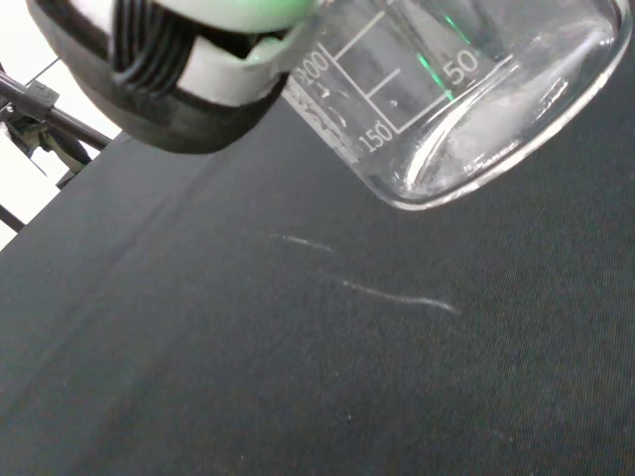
true distance the spot at column 502, row 313 to the spot at column 102, row 297 (centimetres) = 26.0
true distance the spot at column 33, row 414 to the spot at column 231, row 409 (centimetres) = 14.0
true distance the spot at column 265, row 178 to the spot at column 444, row 221 (centimetres) = 15.7
the spot at column 78, row 400 z distance from camera (centimetres) = 29.4
